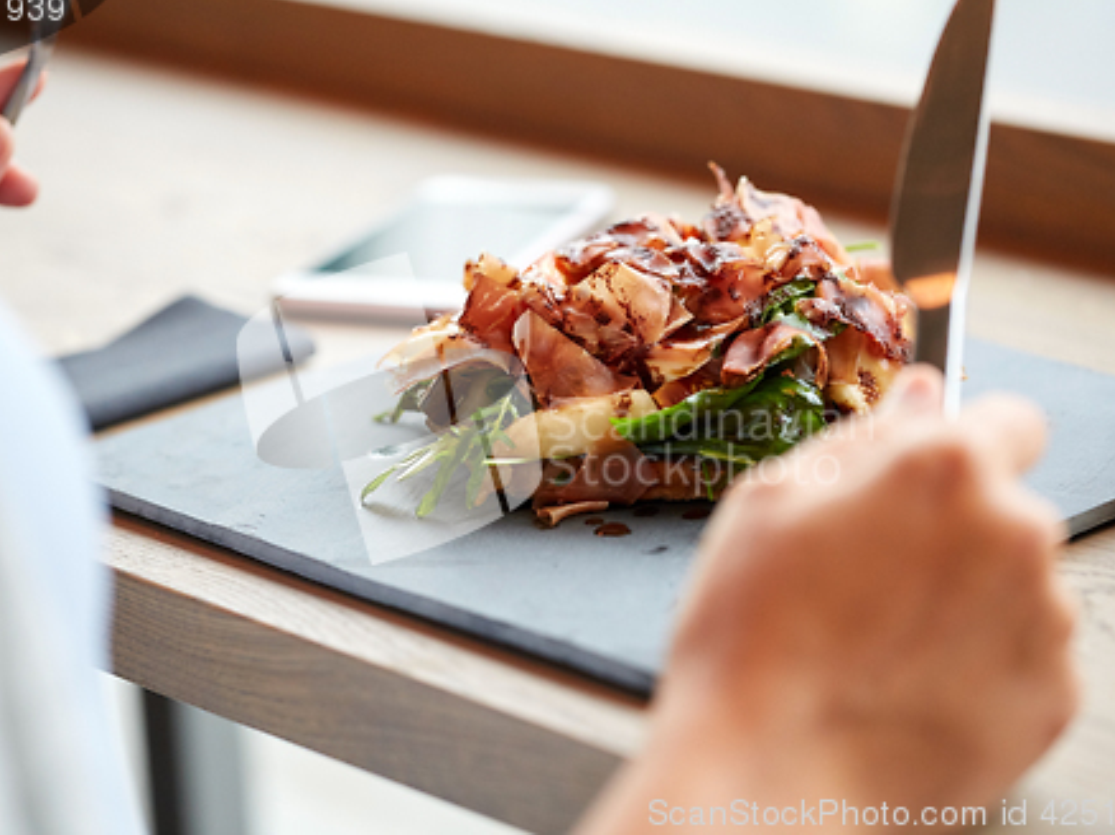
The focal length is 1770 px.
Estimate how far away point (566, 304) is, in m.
0.442
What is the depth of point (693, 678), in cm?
32.4
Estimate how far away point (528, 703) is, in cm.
38.2
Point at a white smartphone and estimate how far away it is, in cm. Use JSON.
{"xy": [444, 245], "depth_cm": 66.1}
